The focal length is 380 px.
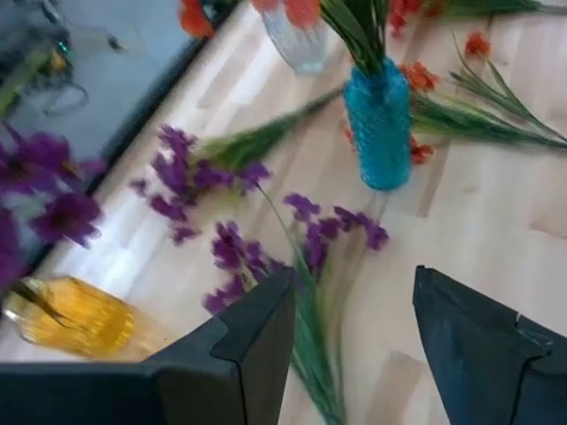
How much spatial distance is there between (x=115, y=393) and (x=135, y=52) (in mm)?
2716

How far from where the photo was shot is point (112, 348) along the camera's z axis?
14.99 inches

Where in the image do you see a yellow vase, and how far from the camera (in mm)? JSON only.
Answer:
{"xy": [70, 318], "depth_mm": 340}

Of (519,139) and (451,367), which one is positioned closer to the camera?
(451,367)

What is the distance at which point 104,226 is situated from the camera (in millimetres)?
483

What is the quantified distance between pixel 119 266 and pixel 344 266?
25.3cm

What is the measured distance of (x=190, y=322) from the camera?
1.241 feet

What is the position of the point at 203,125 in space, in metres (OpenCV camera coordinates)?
(-0.105, -0.116, 0.526)

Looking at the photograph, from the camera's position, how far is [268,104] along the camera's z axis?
0.512 meters

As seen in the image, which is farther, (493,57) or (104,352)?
(493,57)

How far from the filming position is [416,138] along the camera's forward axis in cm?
41.0

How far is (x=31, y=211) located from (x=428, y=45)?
47.6 cm

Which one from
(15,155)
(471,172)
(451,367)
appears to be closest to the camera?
(451,367)

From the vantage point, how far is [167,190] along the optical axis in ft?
1.511

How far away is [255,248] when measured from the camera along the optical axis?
1.301 feet

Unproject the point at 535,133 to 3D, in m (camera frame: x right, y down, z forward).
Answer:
(0.257, -0.080, 0.365)

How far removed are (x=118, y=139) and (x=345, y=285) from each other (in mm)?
374

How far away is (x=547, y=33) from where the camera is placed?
17.07 inches
